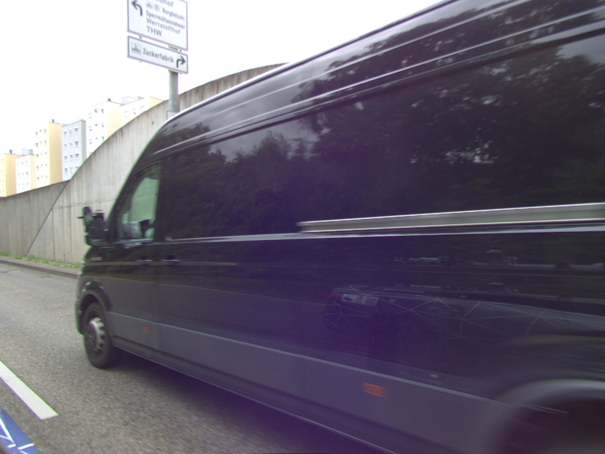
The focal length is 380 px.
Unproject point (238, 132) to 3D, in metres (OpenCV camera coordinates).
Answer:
(-0.42, -0.61, 2.49)

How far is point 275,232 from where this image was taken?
229cm

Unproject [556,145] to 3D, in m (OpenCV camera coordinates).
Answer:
(0.94, -0.30, 1.42)

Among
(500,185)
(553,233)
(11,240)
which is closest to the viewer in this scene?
(553,233)

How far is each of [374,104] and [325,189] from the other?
1.68 feet

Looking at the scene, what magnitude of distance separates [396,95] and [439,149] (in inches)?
17.6

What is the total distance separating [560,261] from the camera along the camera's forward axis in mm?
1437

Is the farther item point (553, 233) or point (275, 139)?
point (275, 139)

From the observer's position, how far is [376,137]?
1.98 metres

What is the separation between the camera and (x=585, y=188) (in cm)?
145

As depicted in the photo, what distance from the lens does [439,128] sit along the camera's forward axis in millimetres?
1737

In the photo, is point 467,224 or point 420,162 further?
point 420,162

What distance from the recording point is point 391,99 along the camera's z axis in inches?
77.9

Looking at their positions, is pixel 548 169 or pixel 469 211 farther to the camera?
pixel 469 211

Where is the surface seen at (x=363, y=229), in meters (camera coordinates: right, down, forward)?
(0.31, 0.01, 1.93)

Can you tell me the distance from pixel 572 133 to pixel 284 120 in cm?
143

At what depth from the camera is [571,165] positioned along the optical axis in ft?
4.70

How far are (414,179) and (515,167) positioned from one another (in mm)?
437

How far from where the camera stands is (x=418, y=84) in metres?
1.80

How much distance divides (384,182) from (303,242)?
21.7 inches

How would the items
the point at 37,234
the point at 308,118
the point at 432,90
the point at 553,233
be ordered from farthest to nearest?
1. the point at 37,234
2. the point at 308,118
3. the point at 432,90
4. the point at 553,233

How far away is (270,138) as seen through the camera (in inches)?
95.8

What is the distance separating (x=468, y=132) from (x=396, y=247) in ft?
1.89
